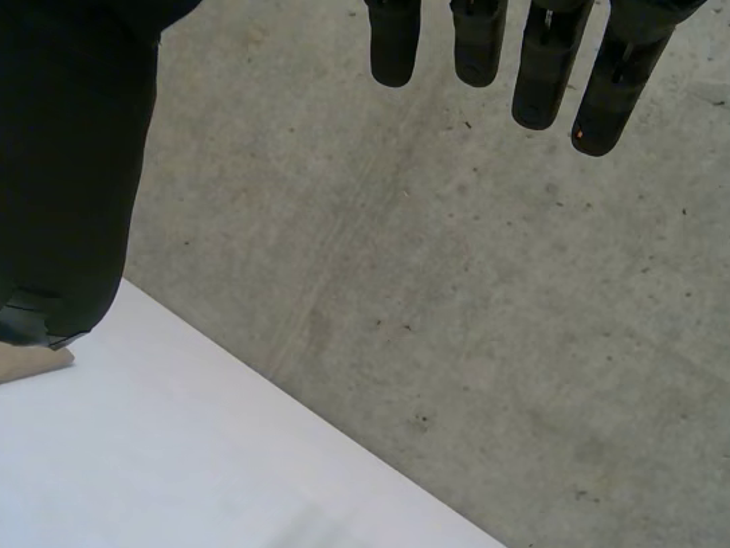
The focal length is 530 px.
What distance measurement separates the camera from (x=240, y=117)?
748 mm

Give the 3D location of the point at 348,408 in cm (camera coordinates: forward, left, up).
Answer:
(70.5, 2.2, -17.9)

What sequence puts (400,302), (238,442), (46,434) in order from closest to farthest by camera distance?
(46,434), (238,442), (400,302)

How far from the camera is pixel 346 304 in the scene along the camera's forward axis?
704 mm

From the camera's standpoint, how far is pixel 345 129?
70.0 centimetres

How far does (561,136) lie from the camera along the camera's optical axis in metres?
0.62

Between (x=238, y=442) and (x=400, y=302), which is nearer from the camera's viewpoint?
(x=238, y=442)

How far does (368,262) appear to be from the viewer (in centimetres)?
69.3

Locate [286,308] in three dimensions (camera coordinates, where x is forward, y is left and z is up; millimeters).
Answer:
(731, 108, -47)

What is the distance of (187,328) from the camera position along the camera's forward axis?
763 mm

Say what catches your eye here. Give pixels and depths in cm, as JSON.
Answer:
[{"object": "beige garment", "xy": [2, 366], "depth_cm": 45.9}]

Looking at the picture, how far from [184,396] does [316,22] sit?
50.9 cm

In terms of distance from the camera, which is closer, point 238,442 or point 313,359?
point 238,442

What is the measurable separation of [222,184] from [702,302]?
62.6 centimetres

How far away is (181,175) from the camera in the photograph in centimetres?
78.0

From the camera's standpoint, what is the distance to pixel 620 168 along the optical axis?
59.6 centimetres

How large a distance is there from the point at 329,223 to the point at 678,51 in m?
0.45

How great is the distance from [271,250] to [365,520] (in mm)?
370
